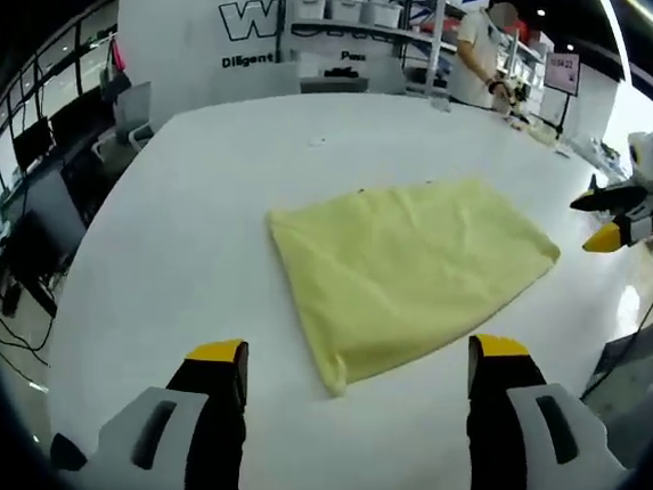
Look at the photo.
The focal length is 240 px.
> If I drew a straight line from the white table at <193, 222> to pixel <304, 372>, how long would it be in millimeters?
232 mm
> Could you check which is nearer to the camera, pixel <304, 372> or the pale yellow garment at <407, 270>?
Pixel <304, 372>
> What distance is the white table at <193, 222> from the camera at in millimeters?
282 mm
